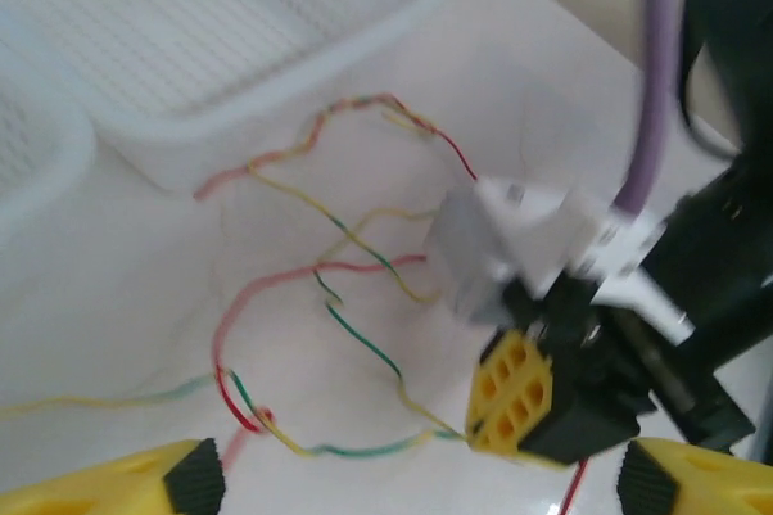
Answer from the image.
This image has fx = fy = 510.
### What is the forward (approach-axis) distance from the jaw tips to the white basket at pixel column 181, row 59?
343 millimeters.

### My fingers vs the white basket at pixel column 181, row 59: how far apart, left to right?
178 millimeters left.

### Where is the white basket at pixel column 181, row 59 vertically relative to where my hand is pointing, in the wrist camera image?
56 millimeters up.

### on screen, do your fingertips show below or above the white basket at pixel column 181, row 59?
Below.

